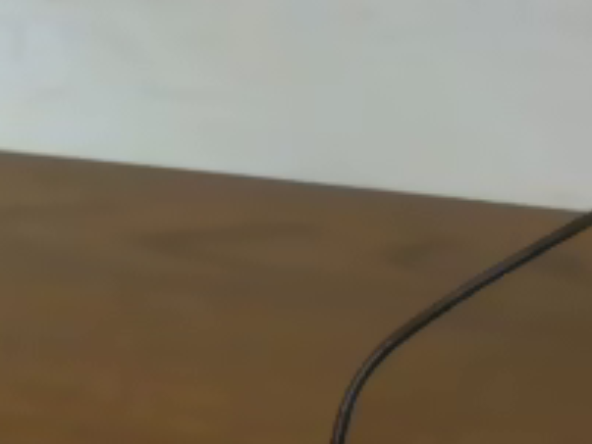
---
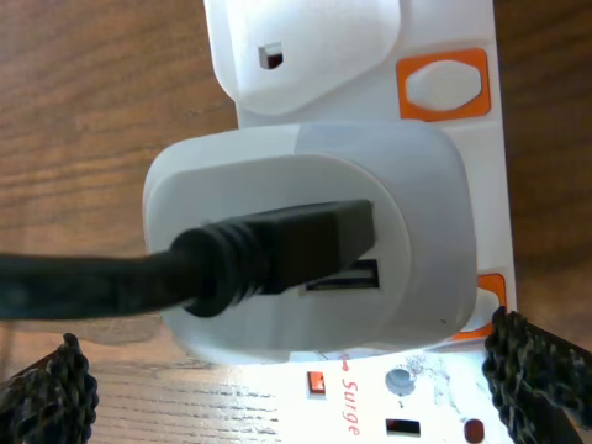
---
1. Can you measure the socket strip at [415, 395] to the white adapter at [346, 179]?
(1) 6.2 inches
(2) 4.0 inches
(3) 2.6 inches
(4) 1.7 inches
(3)
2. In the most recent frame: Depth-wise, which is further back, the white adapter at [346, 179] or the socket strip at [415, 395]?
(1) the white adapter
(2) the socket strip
(2)
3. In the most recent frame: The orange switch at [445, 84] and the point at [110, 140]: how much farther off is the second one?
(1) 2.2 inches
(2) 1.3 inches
(1)
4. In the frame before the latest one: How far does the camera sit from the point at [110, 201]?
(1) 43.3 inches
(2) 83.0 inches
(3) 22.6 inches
(3)
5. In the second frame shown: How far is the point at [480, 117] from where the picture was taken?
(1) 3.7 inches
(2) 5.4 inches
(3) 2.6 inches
(1)
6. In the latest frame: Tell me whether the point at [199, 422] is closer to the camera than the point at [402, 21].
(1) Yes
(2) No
(2)
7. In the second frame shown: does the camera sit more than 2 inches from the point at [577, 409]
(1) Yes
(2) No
(1)
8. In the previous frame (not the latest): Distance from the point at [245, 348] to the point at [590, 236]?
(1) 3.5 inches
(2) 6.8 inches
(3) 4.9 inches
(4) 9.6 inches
(4)
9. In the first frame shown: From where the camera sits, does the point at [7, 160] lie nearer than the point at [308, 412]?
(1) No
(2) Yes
(1)
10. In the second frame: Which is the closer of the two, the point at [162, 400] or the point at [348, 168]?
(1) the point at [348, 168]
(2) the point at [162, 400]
(1)
